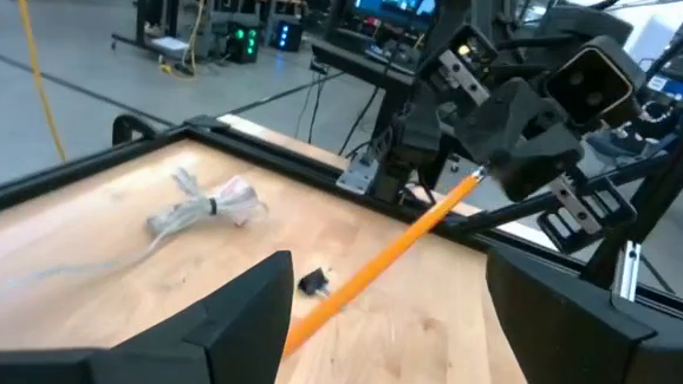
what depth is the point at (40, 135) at approximately 2.23m
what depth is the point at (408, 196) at approximately 0.65m
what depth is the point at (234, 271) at approximately 0.42m
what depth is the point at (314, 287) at approximately 0.43m
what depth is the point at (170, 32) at approximately 4.30m
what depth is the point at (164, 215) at approximately 0.44m
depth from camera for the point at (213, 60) approximately 4.60m
